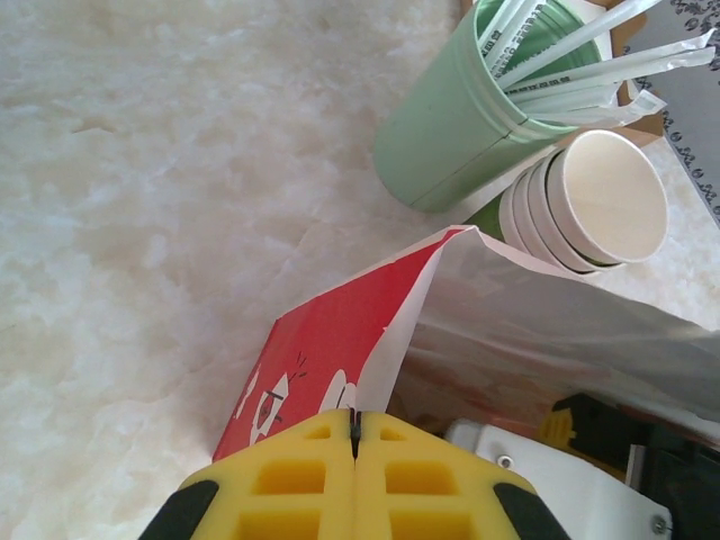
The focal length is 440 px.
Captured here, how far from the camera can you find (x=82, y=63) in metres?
0.33

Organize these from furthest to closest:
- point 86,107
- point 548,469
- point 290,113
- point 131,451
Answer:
1. point 290,113
2. point 86,107
3. point 131,451
4. point 548,469

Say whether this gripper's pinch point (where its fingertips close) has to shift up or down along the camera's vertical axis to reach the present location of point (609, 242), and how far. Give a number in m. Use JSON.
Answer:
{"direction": "up", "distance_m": 0.054}

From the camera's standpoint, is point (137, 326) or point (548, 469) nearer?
point (548, 469)

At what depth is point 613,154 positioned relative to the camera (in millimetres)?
287

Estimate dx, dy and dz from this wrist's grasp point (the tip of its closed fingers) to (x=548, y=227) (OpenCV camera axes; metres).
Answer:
(0.121, -0.063, 0.180)

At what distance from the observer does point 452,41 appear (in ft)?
0.93

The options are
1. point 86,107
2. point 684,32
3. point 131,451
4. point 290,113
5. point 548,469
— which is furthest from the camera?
point 684,32

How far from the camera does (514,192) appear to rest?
30.2 centimetres

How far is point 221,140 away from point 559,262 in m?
0.27

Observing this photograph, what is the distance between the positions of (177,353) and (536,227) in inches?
10.21

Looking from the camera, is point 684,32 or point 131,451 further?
point 684,32

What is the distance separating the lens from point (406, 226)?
39.9cm

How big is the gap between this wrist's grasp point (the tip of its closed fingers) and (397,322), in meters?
0.03

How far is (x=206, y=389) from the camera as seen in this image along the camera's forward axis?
1.035 ft

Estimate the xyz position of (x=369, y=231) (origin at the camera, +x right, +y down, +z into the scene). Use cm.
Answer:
(1.5, -3.7, 38.5)

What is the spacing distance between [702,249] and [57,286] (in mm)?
669

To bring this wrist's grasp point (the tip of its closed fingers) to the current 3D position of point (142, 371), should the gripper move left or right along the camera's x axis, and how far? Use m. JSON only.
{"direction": "left", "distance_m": 0.146}

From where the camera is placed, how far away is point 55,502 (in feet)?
0.90

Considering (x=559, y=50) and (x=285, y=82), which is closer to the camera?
(x=559, y=50)

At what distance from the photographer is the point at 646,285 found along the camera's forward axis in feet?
1.60

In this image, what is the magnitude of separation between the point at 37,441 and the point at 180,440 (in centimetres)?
8.5

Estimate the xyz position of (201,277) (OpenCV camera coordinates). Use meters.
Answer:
(-0.113, 0.003, 0.331)

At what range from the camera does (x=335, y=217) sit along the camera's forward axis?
37.8 centimetres

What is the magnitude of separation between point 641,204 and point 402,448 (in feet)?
0.95

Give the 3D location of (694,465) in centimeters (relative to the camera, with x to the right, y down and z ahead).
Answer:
(12.8, 7.1, 16.3)
